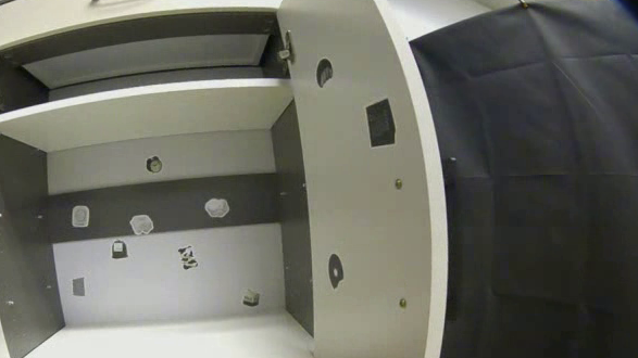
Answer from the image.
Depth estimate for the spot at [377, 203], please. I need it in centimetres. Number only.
28

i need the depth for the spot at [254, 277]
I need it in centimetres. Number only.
67

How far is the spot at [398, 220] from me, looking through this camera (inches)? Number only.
10

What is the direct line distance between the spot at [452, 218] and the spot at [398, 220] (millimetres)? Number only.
821

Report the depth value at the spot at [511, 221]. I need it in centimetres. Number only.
85

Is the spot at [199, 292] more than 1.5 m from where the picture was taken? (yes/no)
no

